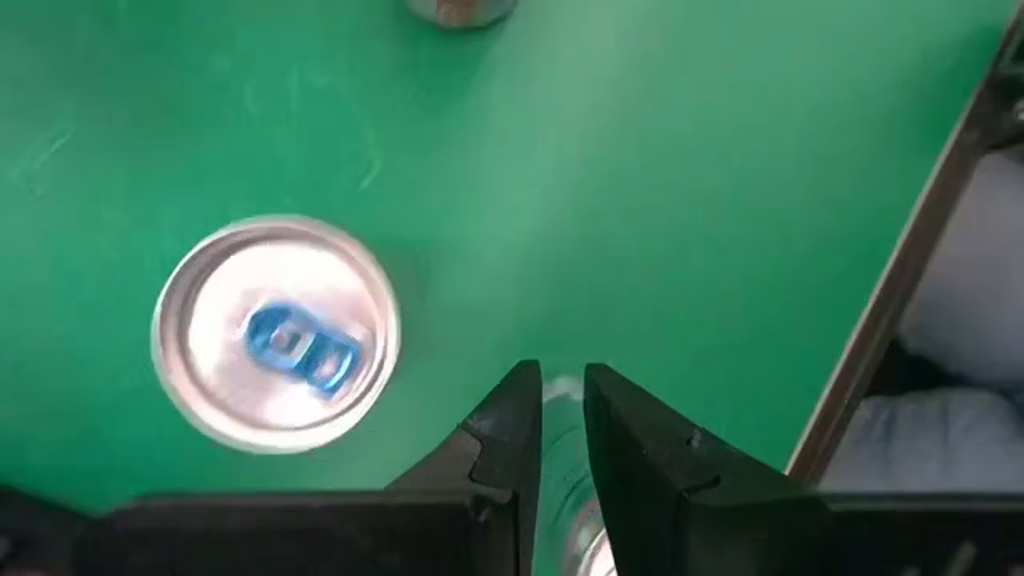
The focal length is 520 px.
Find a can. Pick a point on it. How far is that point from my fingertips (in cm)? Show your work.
Where the fingertips would meet: at (564, 383), depth ≈ 11.0 cm
Can: at (279, 338), depth ≈ 11.3 cm
Ahead = object depth − fingertip depth = 11.3 − 11.0 = 0.3 cm
Right of the fingertips ≈ -6.2 cm
Down from the fingertips ≈ -0.9 cm
Total distance = √(ahead² + right² + down²) = √(0.3² + (-6.2)² + (-0.9)²) = 6.3 cm
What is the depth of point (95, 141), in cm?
22.4
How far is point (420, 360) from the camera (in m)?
0.253
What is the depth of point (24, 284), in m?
0.224
